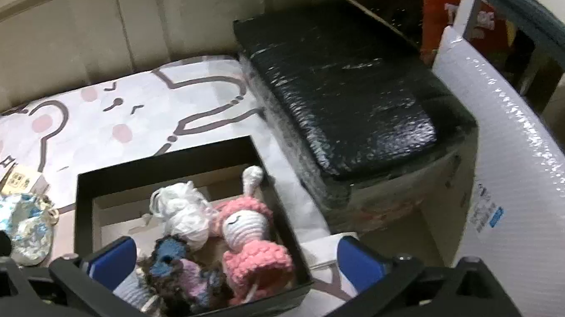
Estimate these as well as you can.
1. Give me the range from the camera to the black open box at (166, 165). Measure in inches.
It's about 13.4in away.
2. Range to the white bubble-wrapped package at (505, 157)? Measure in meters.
Looks like 0.287m.
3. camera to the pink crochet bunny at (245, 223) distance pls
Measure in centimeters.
28.8cm, roughly.
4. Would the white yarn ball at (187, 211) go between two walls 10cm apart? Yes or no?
Yes
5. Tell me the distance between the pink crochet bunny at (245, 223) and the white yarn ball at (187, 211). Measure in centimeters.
roughly 6.0cm
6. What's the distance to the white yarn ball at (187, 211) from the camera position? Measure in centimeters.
Maybe 30.2cm.
